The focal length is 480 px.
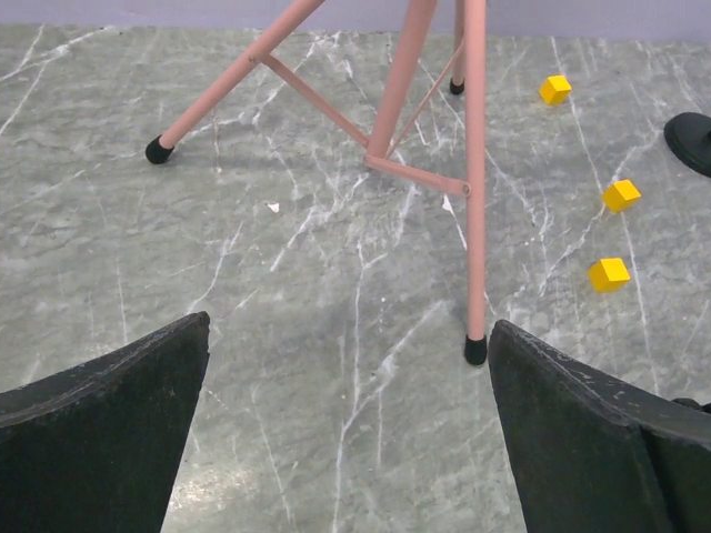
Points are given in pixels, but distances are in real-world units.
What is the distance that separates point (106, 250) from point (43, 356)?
3.82 inches

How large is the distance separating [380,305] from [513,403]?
0.306 meters

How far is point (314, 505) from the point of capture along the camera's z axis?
0.337 metres

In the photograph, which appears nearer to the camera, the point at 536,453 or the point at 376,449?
the point at 536,453

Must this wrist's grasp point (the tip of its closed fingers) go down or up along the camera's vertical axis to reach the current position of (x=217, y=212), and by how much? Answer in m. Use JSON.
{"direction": "up", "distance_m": 0.068}

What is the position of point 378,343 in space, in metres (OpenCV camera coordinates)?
(0.020, 0.066, 0.408)

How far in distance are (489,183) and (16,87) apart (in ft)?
1.613

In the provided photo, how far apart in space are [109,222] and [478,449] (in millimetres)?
364

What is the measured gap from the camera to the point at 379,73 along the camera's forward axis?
58.7 centimetres

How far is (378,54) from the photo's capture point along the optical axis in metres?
0.605

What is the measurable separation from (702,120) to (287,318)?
63.1 cm

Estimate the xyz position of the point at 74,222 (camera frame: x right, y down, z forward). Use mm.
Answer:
(-240, -37, 414)

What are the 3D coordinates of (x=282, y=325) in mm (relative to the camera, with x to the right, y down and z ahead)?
(-60, 50, 401)

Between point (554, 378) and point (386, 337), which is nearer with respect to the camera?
point (554, 378)

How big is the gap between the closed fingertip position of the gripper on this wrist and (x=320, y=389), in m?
0.245

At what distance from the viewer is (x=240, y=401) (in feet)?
1.196

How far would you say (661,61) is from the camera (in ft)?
2.389

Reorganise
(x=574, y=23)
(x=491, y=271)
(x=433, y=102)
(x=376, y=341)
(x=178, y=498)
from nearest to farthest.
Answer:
(x=178, y=498)
(x=376, y=341)
(x=491, y=271)
(x=433, y=102)
(x=574, y=23)

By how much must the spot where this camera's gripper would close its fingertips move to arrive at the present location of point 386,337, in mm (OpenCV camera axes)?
(29, 42, 263)

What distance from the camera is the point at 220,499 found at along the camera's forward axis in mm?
329

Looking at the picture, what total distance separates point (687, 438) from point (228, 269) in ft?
1.282

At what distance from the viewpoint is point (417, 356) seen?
0.408 metres

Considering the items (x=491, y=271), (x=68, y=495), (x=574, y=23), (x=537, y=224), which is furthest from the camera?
(x=574, y=23)

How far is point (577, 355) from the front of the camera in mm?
437

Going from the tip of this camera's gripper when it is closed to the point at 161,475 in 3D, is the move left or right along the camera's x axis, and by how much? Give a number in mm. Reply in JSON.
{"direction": "left", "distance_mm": 45}

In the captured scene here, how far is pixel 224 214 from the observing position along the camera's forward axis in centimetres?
44.6

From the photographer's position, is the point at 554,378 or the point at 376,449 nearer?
the point at 554,378
